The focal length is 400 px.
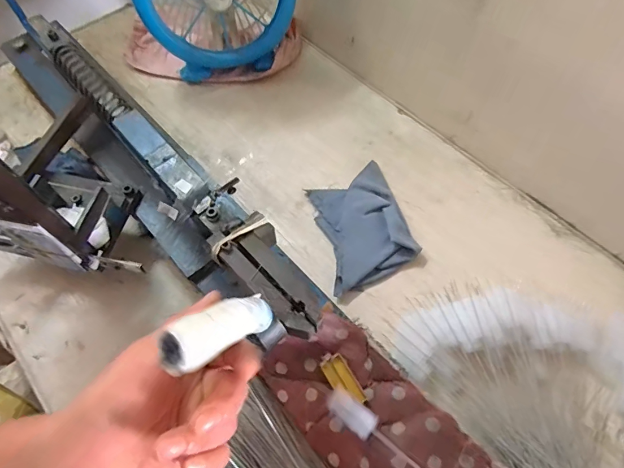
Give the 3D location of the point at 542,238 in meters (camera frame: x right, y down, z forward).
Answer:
(0.298, 0.005, 0.515)

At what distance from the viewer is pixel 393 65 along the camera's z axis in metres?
0.611

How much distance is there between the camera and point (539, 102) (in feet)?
1.513

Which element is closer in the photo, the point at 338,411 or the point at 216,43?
the point at 338,411

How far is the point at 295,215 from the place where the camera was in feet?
1.768

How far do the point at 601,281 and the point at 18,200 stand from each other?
0.628m

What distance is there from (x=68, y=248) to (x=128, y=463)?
0.827ft

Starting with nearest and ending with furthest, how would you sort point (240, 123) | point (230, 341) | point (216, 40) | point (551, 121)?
point (230, 341), point (551, 121), point (240, 123), point (216, 40)

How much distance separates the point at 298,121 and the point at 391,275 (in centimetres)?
28.3

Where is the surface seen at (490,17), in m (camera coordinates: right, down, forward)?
(0.202, -0.244, 0.450)

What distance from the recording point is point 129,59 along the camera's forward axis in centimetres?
67.5

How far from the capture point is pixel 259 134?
1.992ft

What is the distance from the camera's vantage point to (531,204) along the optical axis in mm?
543

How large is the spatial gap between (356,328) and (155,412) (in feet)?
0.709

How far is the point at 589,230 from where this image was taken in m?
0.512

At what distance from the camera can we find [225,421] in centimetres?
22.1

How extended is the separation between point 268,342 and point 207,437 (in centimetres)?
9.9

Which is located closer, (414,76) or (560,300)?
(560,300)

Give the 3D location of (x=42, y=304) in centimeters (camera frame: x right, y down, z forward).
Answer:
(-33.3, 8.8, 49.4)

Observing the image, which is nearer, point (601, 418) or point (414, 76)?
point (601, 418)

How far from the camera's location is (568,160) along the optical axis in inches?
18.92

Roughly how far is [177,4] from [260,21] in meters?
0.130

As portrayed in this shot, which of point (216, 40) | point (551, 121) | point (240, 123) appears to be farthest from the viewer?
point (216, 40)
